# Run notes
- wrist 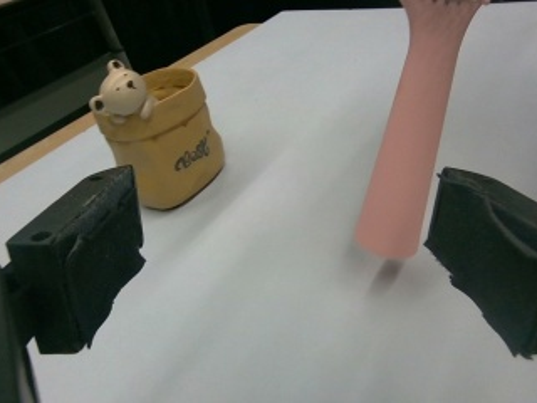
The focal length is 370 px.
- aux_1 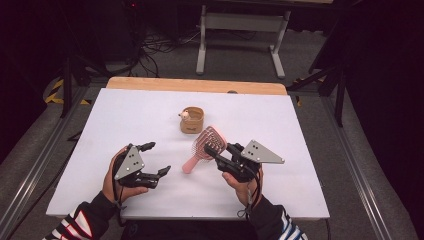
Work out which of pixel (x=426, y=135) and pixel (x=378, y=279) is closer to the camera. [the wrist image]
pixel (x=426, y=135)
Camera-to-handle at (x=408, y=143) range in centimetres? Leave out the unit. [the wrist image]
16.9
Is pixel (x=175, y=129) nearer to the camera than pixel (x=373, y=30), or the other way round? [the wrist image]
pixel (x=175, y=129)
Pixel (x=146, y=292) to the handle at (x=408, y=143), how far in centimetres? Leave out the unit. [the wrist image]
16.8
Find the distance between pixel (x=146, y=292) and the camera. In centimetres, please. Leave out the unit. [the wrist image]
21.8
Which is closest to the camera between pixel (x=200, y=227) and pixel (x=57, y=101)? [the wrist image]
pixel (x=200, y=227)
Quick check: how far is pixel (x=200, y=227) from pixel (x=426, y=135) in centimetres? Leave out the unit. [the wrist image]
15.4
